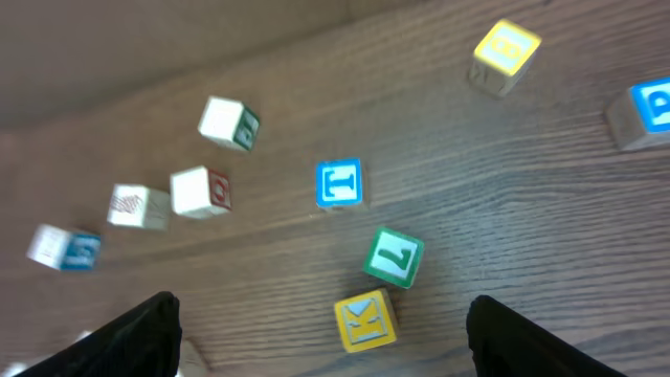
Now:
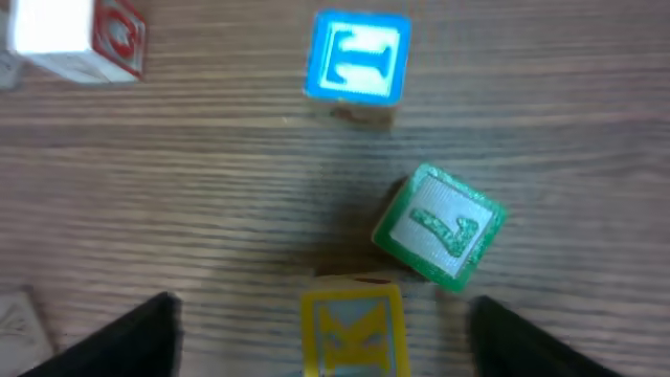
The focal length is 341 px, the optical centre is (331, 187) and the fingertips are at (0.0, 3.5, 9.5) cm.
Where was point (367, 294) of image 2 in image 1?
[365, 297]
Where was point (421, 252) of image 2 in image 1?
[388, 270]
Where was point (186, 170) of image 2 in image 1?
[263, 254]
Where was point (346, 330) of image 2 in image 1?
[359, 318]
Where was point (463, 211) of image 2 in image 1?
[403, 246]
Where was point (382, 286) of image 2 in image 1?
[372, 292]
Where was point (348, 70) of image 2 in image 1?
[334, 189]
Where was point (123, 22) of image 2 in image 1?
[219, 184]
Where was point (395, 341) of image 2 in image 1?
[383, 318]
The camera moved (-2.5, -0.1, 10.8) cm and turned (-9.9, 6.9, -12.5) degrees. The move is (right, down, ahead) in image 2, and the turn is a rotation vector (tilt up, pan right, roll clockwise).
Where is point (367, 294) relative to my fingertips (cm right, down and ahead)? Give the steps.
Match in image 1: (365, 297)
Lens distortion: small
Corrected for the turn = (365, 297) rotated by (9.9, -6.9, 12.5) degrees = (306, 235)
Parallax in x = 306 - 367 = -61 px
Pixels from centre = 306 - 331 = -25 px
Depth = (focal length * move right - pixels from centre * move ahead) / parallax = (341 * (-2.5) - (-25) * 10.8) / (-61) = (-852.5 - (-270)) / (-61) = -582.5 / (-61) = 9.5 cm
Right of the camera = (x - centre x) * depth / focal length = (367 - 331) * 9.5 / 341 = 1.0 cm
Down from the camera = (y - centre y) * depth / focal length = (294 - 187) * 9.5 / 341 = 3.0 cm
Offset = (right, down, depth) - fingertips = (1.0, 3.0, 9.5) - (0.0, 3.5, 9.5) = (1.0, -0.5, 0.0) cm
Between the fingers? yes
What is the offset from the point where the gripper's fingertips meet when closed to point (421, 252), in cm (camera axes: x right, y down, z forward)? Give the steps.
Match in image 1: (388, 270)
Lens distortion: small
Corrected for the turn = (388, 270) rotated by (9.9, -6.9, 12.5) degrees = (333, 215)
Parallax in x = 333 - 421 = -88 px
Pixels from centre = 333 - 331 = 2 px
Depth = (focal length * move right - pixels from centre * move ahead) / parallax = (341 * (-2.5) - 2 * 10.8) / (-88) = (-852.5 - 21.6) / (-88) = -874.1 / (-88) = 9.9 cm
Right of the camera = (x - centre x) * depth / focal length = (421 - 331) * 9.9 / 341 = 2.6 cm
Down from the camera = (y - centre y) * depth / focal length = (252 - 187) * 9.9 / 341 = 1.9 cm
Offset = (right, down, depth) - fingertips = (2.6, 1.9, 9.9) - (0.0, 3.5, 9.5) = (2.6, -1.6, 0.4) cm
Between the fingers? maybe
